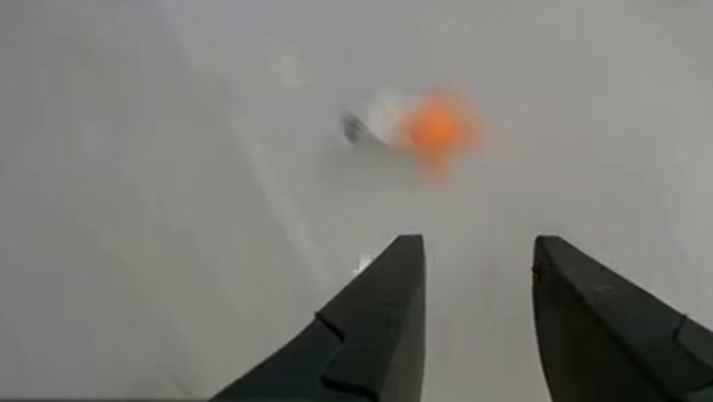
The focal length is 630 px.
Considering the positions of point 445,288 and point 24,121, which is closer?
point 445,288

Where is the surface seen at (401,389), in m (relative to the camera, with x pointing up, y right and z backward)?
(-0.021, 0.005, -0.073)

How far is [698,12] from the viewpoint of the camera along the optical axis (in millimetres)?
213

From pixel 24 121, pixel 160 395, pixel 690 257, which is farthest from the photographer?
pixel 24 121

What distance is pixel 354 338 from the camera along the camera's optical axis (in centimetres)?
7.1

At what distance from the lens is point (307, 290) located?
222mm

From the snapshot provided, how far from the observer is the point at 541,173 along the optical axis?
0.214m

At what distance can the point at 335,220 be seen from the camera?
22.4 cm

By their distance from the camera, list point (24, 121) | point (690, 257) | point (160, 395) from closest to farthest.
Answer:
point (690, 257) → point (160, 395) → point (24, 121)

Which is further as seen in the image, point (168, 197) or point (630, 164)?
point (168, 197)

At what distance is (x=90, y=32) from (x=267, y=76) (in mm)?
72

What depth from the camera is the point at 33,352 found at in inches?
9.25

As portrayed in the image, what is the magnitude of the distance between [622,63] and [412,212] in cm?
9.2

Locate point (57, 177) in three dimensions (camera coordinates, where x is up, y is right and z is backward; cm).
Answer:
(0.9, -10.7, -24.3)

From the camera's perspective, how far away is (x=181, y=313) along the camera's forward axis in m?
0.228

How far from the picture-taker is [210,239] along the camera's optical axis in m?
0.230

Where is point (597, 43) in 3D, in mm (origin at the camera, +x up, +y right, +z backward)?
(57, 87, -218)

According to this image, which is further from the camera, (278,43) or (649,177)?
(278,43)

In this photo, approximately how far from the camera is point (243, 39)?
0.239 meters

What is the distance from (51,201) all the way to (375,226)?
0.388ft

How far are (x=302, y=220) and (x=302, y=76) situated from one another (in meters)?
0.053

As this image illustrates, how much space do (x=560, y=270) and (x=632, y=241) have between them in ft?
0.439

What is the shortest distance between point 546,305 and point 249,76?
0.553 ft
